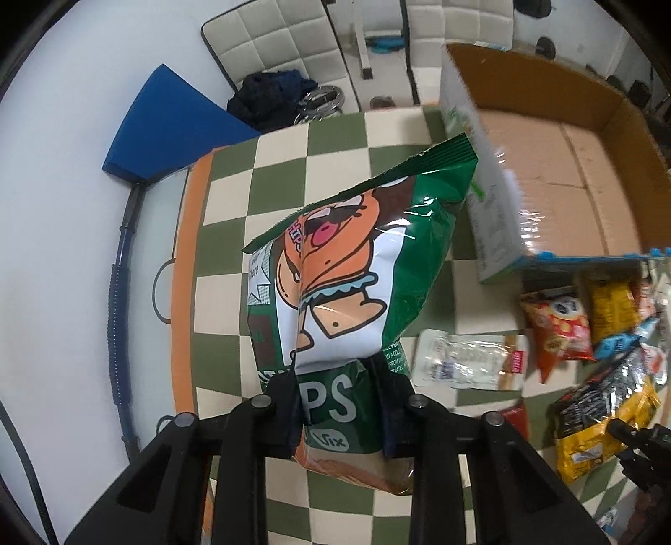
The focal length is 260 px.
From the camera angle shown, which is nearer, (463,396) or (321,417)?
(321,417)

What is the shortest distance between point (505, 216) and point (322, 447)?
17.1 centimetres

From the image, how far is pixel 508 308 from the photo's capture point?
217 millimetres

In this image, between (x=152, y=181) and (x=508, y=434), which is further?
(x=152, y=181)

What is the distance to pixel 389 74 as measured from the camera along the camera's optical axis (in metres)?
1.139

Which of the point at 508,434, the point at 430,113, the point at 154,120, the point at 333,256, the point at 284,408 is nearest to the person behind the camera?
the point at 508,434

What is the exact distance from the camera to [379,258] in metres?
0.093

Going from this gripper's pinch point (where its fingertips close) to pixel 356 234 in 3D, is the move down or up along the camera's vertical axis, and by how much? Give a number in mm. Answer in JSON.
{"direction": "up", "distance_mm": 54}

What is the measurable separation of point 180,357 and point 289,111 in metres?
0.723

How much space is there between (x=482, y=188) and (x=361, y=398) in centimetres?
18.6

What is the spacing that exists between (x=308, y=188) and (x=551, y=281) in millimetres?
300

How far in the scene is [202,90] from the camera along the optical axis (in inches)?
20.52

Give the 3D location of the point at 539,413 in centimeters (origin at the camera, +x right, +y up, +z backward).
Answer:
(21.8, -14.0, -18.6)

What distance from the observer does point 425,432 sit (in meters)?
0.061

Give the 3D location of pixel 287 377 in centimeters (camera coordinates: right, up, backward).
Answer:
(-1.9, -3.5, -9.2)

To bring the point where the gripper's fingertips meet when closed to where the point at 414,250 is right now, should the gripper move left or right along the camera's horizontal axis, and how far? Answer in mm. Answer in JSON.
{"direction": "right", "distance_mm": 30}

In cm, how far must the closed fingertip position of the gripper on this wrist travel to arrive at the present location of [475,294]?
16.9

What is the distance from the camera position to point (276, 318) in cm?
12.8

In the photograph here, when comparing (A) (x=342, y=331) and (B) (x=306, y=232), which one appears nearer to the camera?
(A) (x=342, y=331)

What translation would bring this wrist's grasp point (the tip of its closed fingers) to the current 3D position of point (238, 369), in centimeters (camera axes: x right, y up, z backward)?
(-11.4, -6.5, -14.0)

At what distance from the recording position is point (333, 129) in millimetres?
296

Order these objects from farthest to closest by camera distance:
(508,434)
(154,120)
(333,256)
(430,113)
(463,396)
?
(154,120)
(430,113)
(463,396)
(333,256)
(508,434)

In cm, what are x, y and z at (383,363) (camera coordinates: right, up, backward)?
(1.7, -2.8, -8.8)

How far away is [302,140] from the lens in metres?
0.304

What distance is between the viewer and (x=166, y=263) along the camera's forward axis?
1.093 feet

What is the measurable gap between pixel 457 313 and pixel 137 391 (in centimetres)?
49.4

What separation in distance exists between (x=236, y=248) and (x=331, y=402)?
25.9 cm
